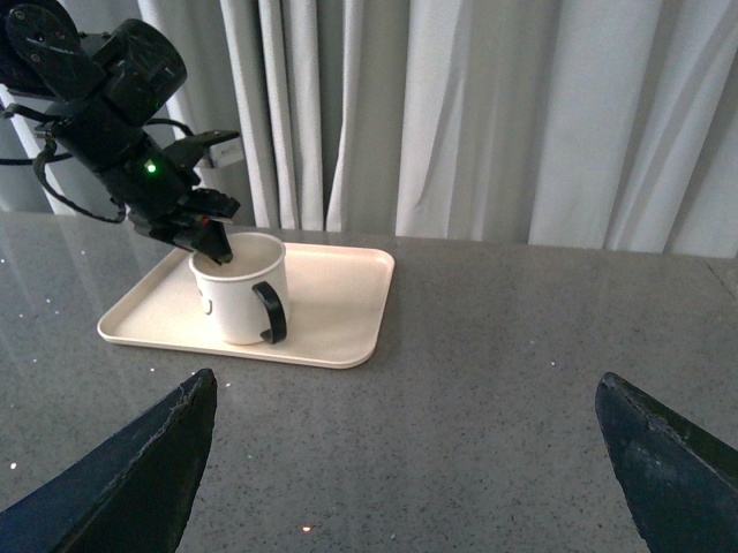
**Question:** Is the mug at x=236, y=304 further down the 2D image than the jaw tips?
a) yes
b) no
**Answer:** b

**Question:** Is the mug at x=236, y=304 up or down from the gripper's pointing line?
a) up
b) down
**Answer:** b

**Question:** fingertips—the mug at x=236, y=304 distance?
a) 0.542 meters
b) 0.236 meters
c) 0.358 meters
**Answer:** c

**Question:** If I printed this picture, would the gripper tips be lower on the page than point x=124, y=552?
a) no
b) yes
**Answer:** a

